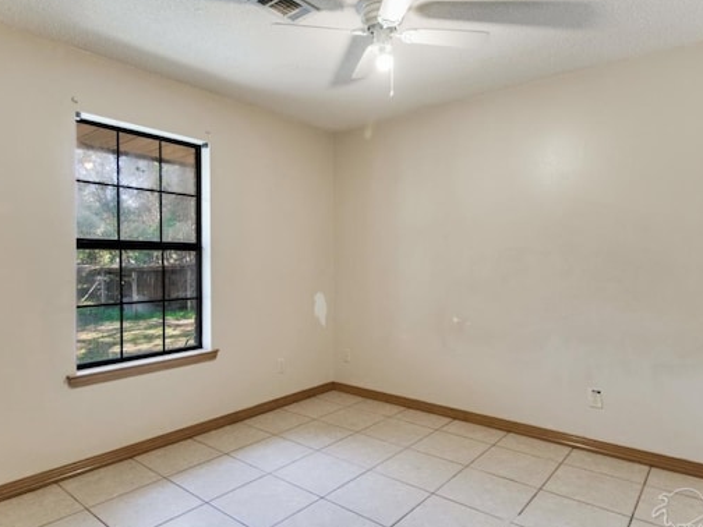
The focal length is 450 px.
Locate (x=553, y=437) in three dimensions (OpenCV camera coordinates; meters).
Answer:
(1.38, 1.19, 3.10)

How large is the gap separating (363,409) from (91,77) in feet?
10.1

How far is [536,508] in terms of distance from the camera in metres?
2.27

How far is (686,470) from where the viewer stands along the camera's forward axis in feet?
8.63

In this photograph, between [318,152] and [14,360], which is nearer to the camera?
[14,360]

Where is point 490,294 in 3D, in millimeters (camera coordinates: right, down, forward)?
(1030, 236, 3384)

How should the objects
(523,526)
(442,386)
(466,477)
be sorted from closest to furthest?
(523,526) < (466,477) < (442,386)

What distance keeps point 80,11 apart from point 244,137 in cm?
145

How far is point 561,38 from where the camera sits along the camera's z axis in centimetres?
258

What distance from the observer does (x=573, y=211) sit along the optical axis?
303cm

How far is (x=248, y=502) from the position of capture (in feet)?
7.52

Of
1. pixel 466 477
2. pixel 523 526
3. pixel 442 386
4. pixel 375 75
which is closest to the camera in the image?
pixel 523 526

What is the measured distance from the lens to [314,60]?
9.18 ft

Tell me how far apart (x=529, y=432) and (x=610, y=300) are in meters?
1.08

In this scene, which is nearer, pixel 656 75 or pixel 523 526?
pixel 523 526

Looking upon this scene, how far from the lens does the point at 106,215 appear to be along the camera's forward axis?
2804mm

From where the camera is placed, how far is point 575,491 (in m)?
2.44

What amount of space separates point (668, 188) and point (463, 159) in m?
1.33

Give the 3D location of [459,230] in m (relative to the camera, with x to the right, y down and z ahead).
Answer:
(0.84, -0.25, 3.54)

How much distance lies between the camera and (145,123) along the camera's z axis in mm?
2917

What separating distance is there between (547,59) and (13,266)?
3300 millimetres

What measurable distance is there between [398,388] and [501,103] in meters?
2.42
